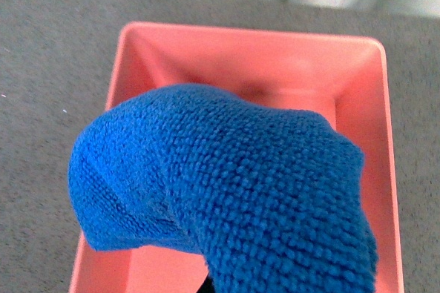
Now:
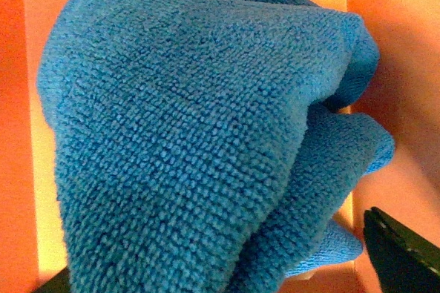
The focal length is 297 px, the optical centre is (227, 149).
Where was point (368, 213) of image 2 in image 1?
on the gripper
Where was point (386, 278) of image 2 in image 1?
on the gripper
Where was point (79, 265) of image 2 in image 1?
on the gripper
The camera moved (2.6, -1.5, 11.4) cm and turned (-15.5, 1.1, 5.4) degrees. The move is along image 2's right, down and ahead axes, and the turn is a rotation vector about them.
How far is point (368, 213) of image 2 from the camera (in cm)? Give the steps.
Same point in image 1: it moves with the camera, so can't triangulate
Depth ≈ 9.9 cm
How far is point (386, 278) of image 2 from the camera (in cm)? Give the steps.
Same point in image 1: it moves with the camera, so can't triangulate
Depth ≈ 8.8 cm
